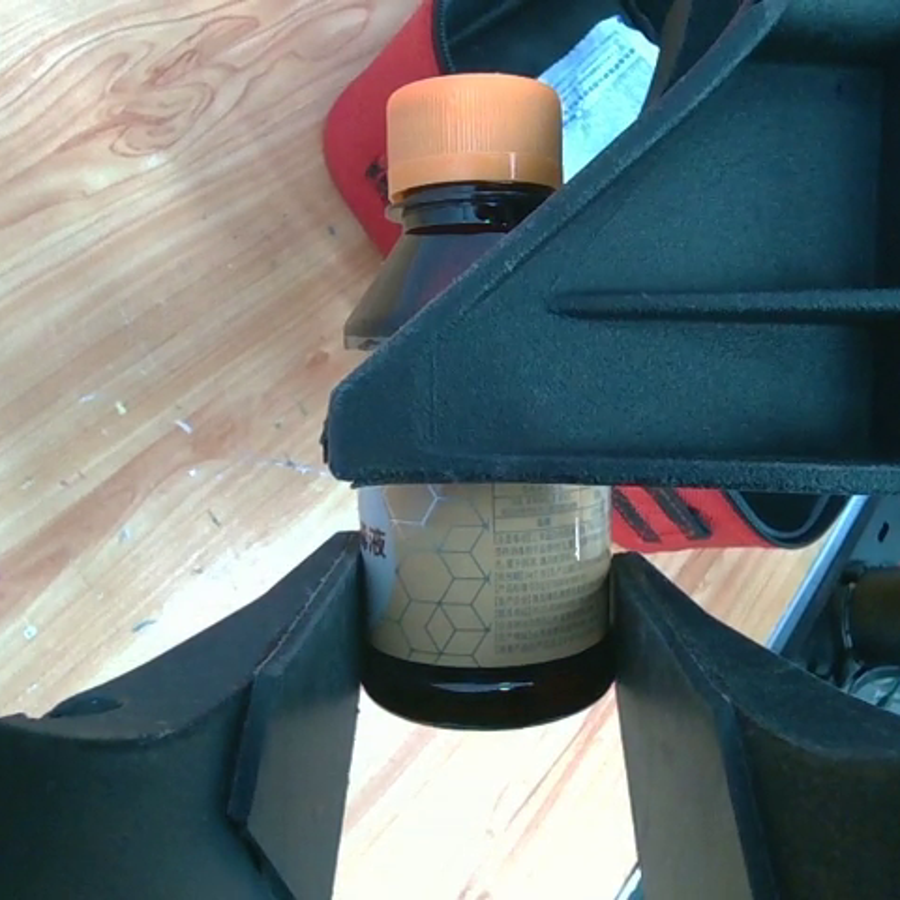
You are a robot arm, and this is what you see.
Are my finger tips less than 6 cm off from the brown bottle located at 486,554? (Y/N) Y
